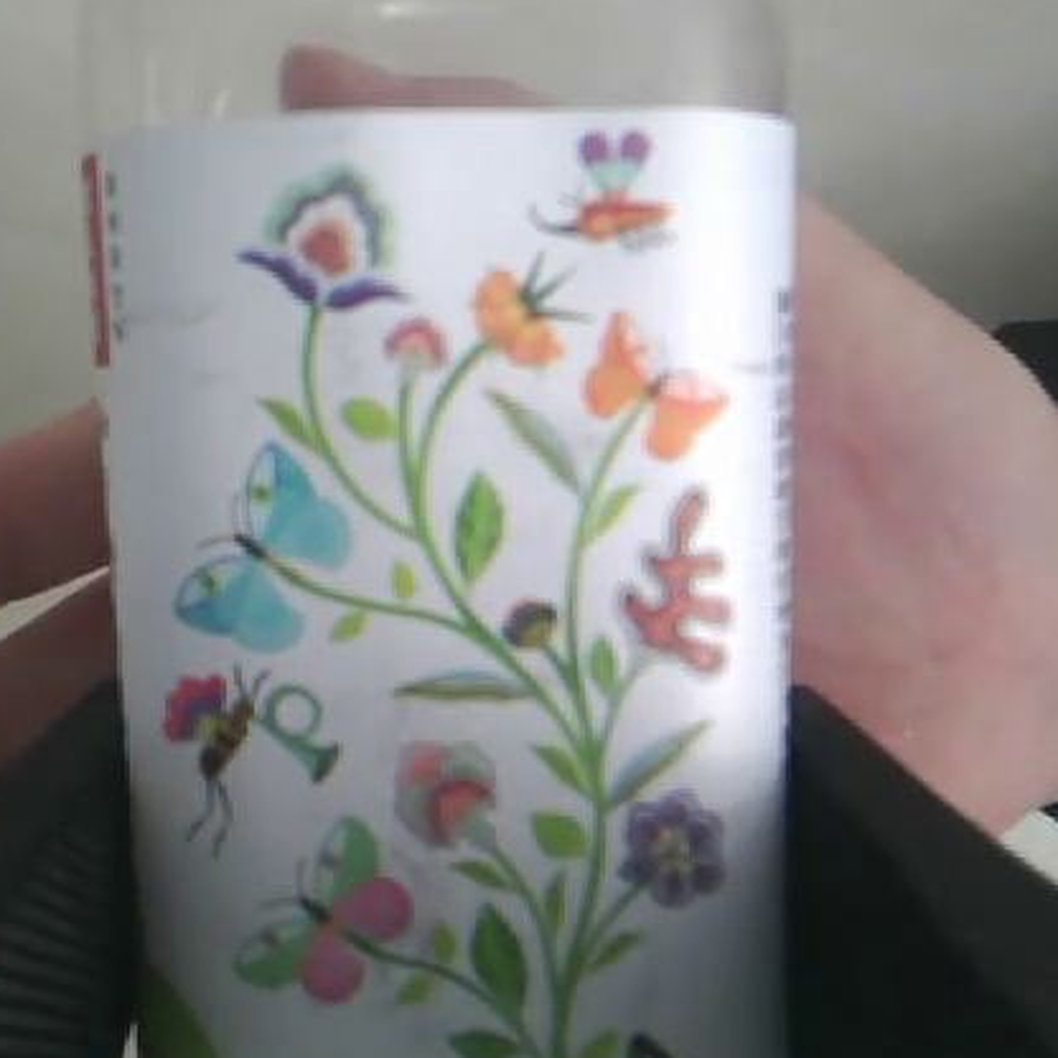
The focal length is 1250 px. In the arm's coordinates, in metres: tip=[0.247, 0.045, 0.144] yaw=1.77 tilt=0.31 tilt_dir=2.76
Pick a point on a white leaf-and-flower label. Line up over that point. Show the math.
White leaf-and-flower label: at (459, 601)
Going straight down, the gripper lands at: (468, 778)
Error right in the picture ≈ -0.006 m
Error up in the picture ≈ 0.024 m
Picture right, in the arm's axes = (cos(yaw), sin(yaw)) = (cos(1.77), sin(1.77)) = (-0.198, 0.980)
Picture up, in the arm's axes = (-sin(yaw), cos(yaw)) = (-0.980, -0.198)
Move = error right × picture right + error up × picture up = -0.006 × (-0.198, 0.980) + 0.024 × (-0.980, -0.198) = (-0.022, -0.011) m
Goal = tip + move = (0.247, 0.045) + (-0.022, -0.011) = (0.225, 0.034) m
Distance to move = √((-0.022)² + (-0.011)²) = 0.025 m
Lined up to begin with (within 0.02 m)? 0.025 ≥ 0.02, so no
